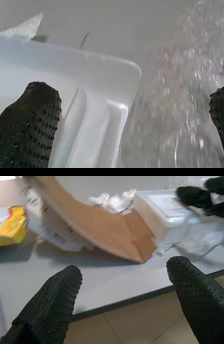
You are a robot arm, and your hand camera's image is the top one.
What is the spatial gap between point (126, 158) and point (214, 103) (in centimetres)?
4.3

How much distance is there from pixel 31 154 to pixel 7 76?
7.7cm

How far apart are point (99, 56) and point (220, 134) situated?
0.231 ft

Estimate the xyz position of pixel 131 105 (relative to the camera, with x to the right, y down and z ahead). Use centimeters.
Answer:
(0.9, 1.0, 12.4)

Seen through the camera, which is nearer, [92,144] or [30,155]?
[30,155]

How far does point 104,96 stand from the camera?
0.13 meters

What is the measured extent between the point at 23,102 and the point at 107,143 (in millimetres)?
41

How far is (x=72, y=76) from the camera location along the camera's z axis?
135 millimetres

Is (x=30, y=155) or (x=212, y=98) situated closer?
(x=30, y=155)

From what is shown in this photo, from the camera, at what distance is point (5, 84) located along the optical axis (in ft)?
0.44

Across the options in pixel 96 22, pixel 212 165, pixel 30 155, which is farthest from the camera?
pixel 96 22

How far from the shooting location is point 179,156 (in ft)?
0.35

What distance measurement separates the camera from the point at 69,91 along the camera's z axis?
0.13 m

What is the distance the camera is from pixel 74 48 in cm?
20.1

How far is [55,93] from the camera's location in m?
0.10

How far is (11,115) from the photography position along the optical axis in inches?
2.90

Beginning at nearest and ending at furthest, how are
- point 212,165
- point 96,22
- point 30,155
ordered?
point 30,155 → point 212,165 → point 96,22

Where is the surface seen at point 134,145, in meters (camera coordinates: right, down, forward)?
(0.010, 0.027, 0.120)

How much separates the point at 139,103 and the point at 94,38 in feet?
0.29

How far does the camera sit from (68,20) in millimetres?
236

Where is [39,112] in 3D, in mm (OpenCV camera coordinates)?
(-21, 8, 79)

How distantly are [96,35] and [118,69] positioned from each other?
0.09 meters
